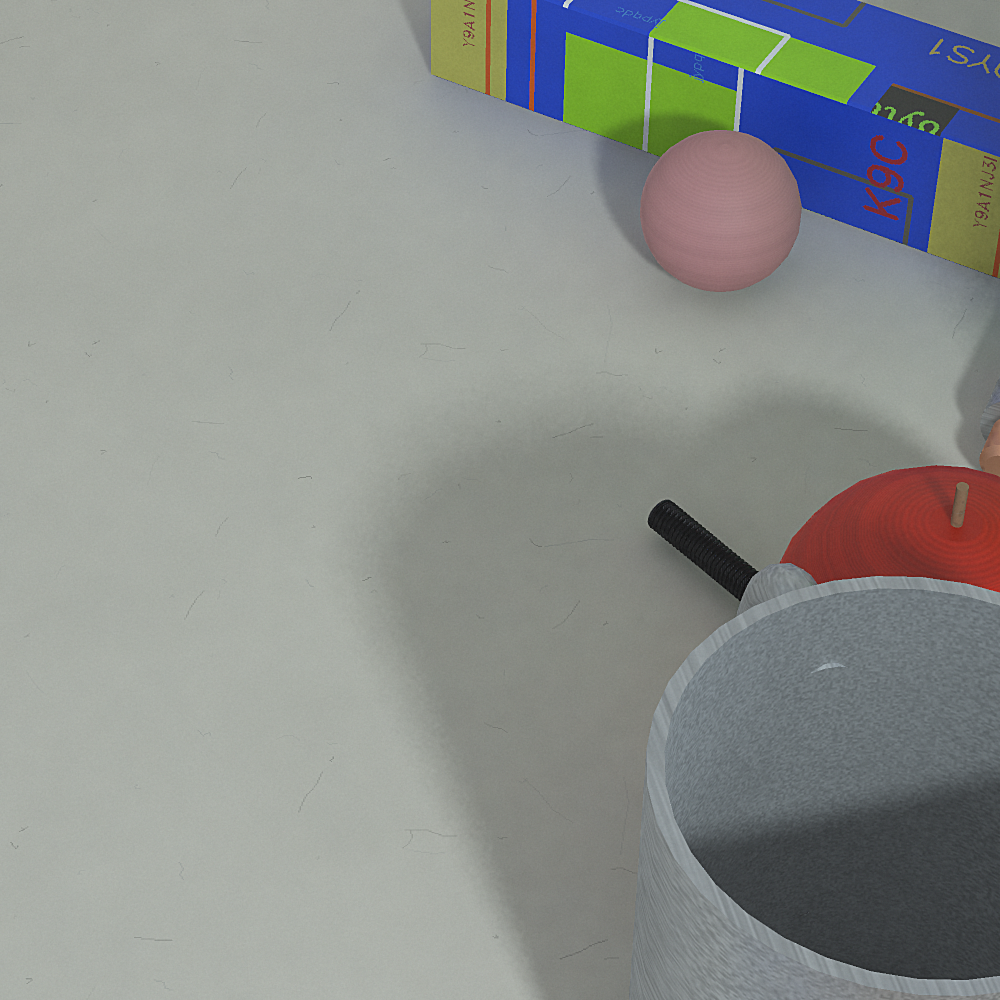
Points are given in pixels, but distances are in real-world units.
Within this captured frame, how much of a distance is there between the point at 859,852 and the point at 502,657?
11.9 centimetres

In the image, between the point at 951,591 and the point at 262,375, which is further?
the point at 262,375

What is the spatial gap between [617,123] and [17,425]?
0.183 metres

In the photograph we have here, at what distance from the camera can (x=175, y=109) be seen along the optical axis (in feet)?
2.659

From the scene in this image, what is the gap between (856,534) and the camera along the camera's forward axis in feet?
2.003

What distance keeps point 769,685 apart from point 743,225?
8.64 inches

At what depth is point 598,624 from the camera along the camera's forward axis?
67.8cm

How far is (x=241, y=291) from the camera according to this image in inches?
29.82

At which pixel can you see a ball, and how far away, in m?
[720,210], 0.731 m

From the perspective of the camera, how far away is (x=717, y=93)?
0.774 meters

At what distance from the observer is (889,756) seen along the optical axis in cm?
55.9

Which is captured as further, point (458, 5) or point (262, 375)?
point (458, 5)

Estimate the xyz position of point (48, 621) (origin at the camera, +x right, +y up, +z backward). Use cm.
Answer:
(-10.0, -2.7, -67.6)

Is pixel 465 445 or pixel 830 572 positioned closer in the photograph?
pixel 830 572

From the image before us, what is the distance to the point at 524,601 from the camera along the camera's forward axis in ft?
2.239

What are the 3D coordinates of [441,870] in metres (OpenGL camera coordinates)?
(-0.012, -0.076, -0.627)

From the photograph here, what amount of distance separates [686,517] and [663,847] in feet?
0.681

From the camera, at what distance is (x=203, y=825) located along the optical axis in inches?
25.00
